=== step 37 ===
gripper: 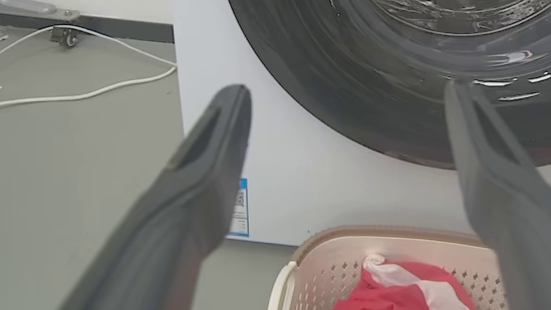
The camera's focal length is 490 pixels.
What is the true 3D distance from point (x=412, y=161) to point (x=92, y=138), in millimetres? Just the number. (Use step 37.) 648
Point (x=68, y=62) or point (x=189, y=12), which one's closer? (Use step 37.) point (x=189, y=12)
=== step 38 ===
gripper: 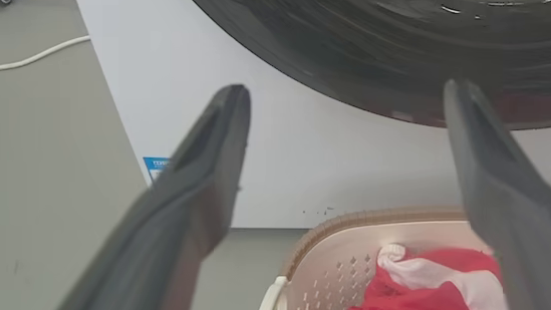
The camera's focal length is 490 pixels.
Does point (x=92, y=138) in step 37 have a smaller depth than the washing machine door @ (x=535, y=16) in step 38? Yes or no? no
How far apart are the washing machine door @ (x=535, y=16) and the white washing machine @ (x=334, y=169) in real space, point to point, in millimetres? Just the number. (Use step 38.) 240
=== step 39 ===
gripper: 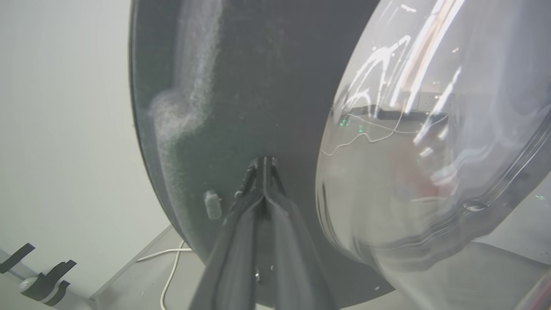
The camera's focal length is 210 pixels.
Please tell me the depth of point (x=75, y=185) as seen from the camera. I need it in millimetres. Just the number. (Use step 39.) 477
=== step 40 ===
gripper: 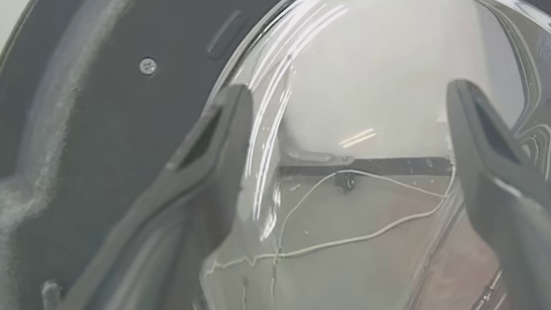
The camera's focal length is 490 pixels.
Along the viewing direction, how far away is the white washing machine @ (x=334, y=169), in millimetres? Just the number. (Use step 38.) 480
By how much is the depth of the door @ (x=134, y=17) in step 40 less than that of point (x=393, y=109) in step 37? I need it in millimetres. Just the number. 257
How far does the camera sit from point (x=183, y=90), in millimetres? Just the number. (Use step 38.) 430
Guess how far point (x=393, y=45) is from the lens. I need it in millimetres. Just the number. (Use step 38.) 324
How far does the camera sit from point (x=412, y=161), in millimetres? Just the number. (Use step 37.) 525
